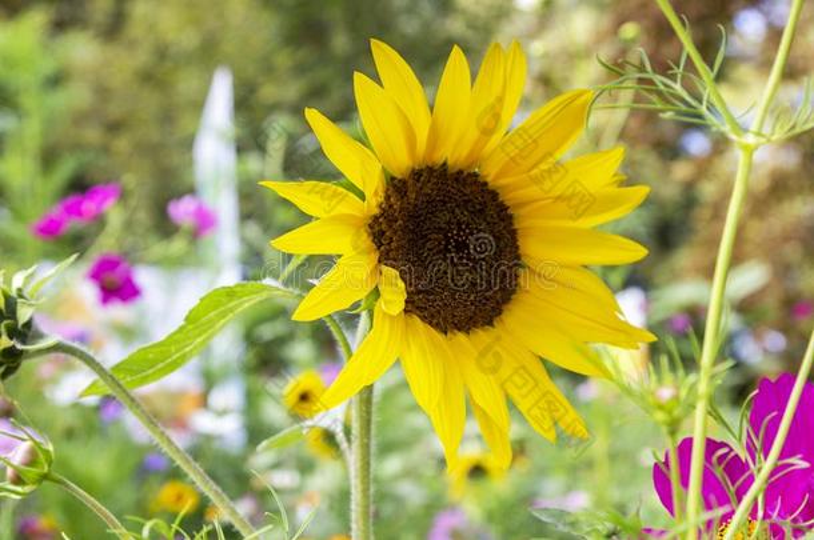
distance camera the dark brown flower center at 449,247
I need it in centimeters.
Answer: 56.3
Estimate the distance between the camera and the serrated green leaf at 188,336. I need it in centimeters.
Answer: 54.1
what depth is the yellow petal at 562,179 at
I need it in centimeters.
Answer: 53.9
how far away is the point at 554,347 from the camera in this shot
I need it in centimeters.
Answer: 54.0
